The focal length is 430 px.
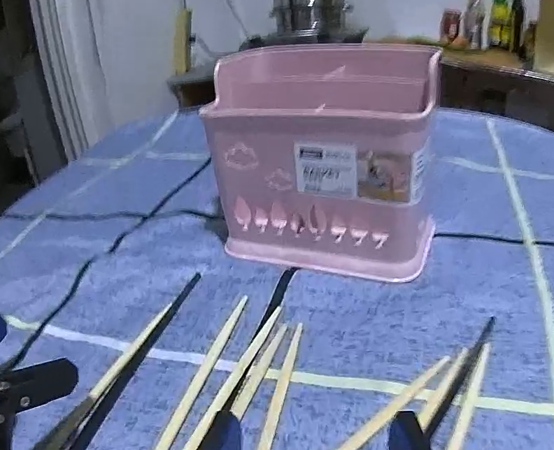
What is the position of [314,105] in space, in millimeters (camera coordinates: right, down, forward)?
(24, -82, 285)

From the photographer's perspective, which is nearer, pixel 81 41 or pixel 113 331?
pixel 113 331

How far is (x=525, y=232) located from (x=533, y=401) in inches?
6.71

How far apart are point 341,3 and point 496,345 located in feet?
4.41

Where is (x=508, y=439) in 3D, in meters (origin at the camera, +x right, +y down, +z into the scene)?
(0.105, 0.093, 0.156)

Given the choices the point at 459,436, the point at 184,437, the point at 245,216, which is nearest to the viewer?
the point at 459,436

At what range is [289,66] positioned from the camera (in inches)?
12.96

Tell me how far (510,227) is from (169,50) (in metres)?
1.34

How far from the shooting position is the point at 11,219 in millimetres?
473

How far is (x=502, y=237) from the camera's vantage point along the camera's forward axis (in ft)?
0.98

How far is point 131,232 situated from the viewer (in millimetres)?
373

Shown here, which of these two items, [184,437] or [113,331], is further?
[113,331]

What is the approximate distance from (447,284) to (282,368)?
120 mm

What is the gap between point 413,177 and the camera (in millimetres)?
239

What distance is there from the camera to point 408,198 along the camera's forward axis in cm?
24.5

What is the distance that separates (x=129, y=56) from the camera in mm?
1231

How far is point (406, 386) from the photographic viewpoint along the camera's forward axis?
7.57 inches

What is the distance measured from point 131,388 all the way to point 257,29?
174.7cm

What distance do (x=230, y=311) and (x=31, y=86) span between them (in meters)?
1.90

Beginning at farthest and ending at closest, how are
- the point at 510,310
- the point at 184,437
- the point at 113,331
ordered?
1. the point at 113,331
2. the point at 510,310
3. the point at 184,437

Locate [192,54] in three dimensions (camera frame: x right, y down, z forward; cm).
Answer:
(-30.9, -62.7, 146.0)

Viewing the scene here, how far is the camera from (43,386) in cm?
16.6

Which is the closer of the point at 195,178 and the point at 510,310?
the point at 510,310
